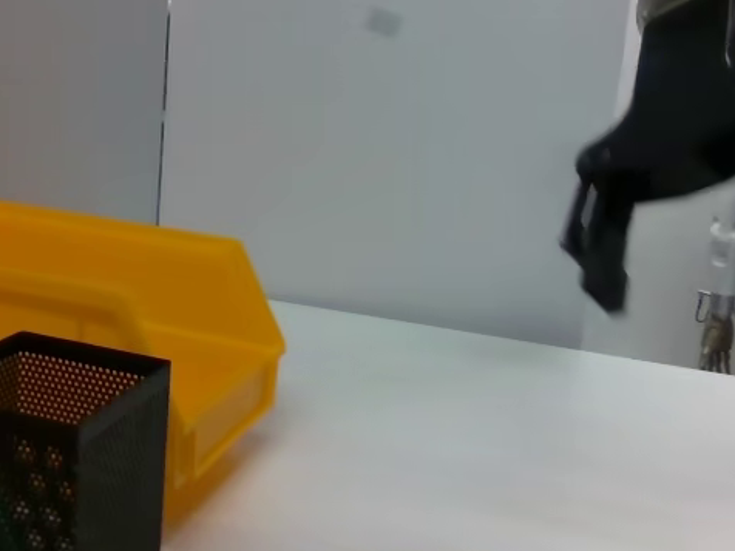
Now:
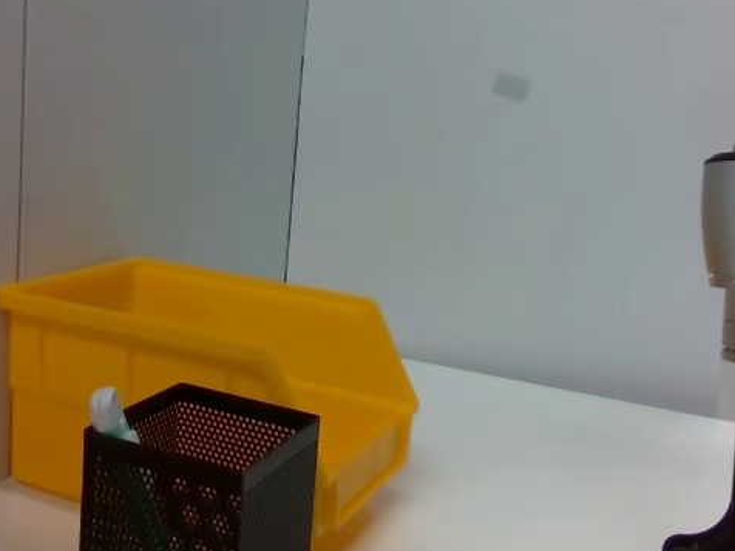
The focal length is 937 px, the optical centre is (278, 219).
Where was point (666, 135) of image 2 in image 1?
[531, 72]
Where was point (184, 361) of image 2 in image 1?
[32, 309]
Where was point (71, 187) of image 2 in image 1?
out of view
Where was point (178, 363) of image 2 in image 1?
[25, 311]
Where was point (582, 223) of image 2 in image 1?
[451, 161]
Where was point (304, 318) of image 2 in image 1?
[167, 261]
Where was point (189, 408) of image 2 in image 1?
[31, 358]
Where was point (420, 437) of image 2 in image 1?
[290, 379]
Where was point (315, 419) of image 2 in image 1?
[166, 363]
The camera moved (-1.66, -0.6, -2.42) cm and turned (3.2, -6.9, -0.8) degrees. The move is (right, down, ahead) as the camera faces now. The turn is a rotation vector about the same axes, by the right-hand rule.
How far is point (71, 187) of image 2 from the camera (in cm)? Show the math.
In image 1: out of view, so can't triangulate
Estimated depth ≈ 59.7 cm
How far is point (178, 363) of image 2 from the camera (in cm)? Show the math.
In image 1: (25, 311)
Lens distortion: small
Corrected for the turn = (25, 311) rotated by (-3.2, 6.9, 0.8) degrees = (140, 359)
Shift in x = 140 − 178 = -38 px
Pixels from centre = 140 − 278 = -138 px
Depth = (focal length × move right − pixels from centre × move ahead) ÷ shift = (937 × (-1.66) − (-138) × (-2.42)) ÷ (-38) = (-1555.42 − 333.96) ÷ (-38) = -1889.38 ÷ (-38) = 49.7 cm
